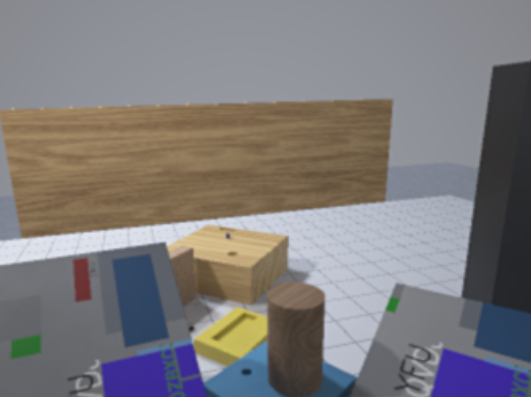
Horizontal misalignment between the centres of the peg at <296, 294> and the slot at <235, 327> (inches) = 5
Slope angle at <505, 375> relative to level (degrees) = 24
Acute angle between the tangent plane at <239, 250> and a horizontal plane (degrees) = 2
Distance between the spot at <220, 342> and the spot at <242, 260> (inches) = 5
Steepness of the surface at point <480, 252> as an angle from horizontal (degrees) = 90
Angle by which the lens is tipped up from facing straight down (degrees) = 76
